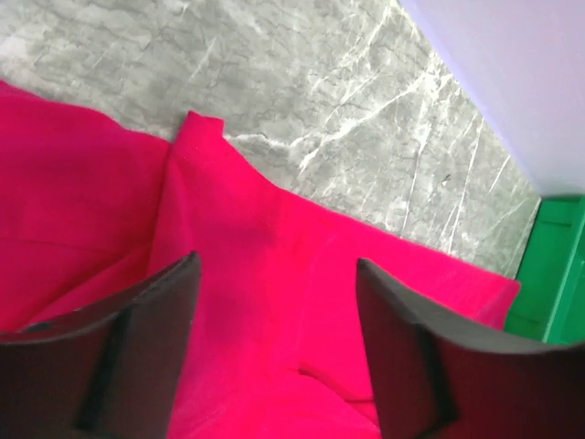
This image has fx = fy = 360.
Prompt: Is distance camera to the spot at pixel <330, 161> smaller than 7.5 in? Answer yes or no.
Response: No.

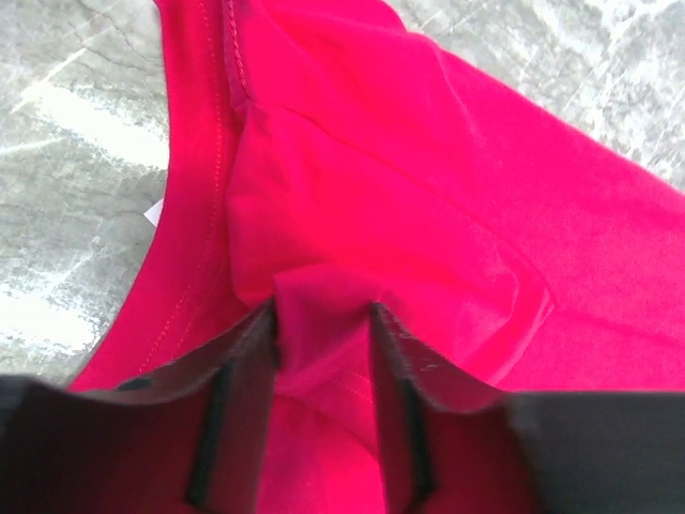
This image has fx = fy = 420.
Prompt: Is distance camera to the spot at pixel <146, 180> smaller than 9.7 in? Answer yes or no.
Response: Yes.

